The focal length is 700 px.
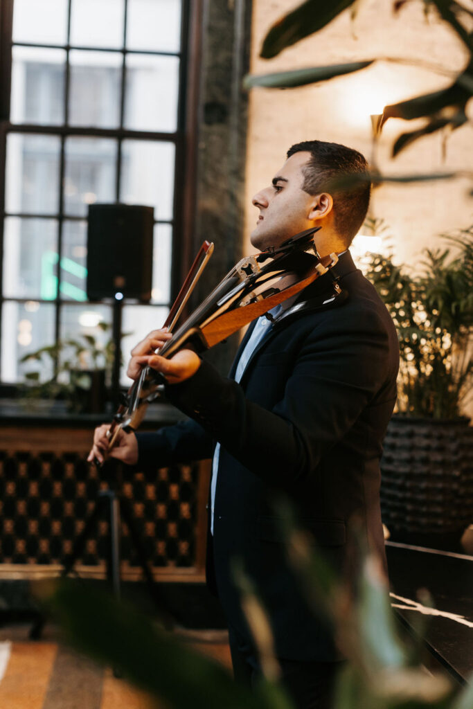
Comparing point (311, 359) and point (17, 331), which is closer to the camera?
point (311, 359)

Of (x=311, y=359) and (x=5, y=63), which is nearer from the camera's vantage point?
(x=311, y=359)

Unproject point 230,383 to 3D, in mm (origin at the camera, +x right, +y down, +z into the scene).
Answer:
(-9, 43, 1018)

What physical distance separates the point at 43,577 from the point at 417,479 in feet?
8.01

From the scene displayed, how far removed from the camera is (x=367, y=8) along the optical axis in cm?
350

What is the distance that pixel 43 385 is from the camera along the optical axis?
3.55m

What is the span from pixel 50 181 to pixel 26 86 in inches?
20.2

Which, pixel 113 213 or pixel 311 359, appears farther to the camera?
pixel 113 213

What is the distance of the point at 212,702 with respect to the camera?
22cm

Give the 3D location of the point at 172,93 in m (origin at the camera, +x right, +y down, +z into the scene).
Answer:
(-0.35, -1.43, 3.85)

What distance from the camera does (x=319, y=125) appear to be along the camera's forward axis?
3.58 metres

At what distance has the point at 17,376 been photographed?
375 centimetres

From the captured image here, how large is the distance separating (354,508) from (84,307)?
279 cm

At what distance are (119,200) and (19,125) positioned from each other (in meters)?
0.66

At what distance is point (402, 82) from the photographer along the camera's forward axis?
11.8ft

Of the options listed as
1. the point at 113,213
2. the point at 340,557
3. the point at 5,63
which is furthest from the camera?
the point at 5,63

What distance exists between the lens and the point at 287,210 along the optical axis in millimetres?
1356

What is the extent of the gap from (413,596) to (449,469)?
84 centimetres

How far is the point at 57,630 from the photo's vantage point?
8.2 inches

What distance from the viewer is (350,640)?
281 millimetres

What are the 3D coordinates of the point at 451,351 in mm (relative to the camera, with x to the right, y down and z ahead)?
(861, -12, 2816)

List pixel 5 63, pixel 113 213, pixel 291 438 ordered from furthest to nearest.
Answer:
pixel 5 63 → pixel 113 213 → pixel 291 438

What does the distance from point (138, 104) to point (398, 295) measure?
1.89 m
